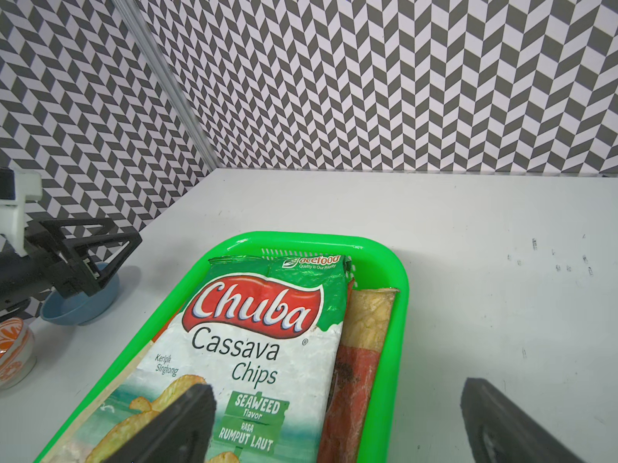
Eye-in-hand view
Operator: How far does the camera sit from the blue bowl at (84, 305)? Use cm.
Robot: 43.6 centimetres
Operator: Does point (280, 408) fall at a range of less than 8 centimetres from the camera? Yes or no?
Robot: no
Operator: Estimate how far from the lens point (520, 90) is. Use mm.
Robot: 405 millimetres
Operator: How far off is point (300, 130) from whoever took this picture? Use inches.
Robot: 24.9 inches
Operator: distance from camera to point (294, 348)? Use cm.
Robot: 20.9 centimetres
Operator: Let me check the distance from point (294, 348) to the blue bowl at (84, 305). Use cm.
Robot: 42.7 centimetres
